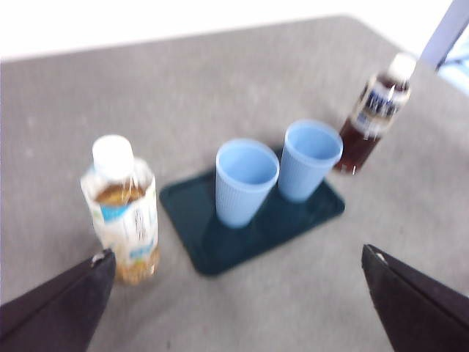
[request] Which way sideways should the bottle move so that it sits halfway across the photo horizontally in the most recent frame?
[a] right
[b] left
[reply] [a] right
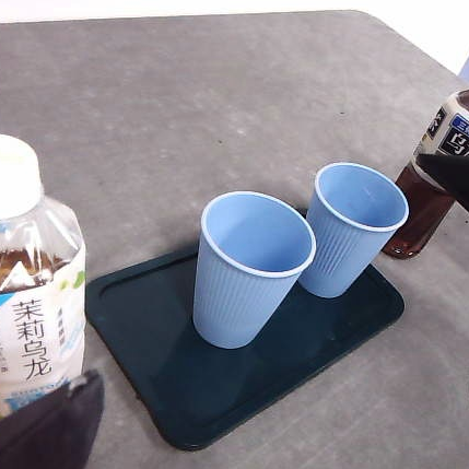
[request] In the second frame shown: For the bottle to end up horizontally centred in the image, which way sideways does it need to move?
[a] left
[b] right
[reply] [a] left
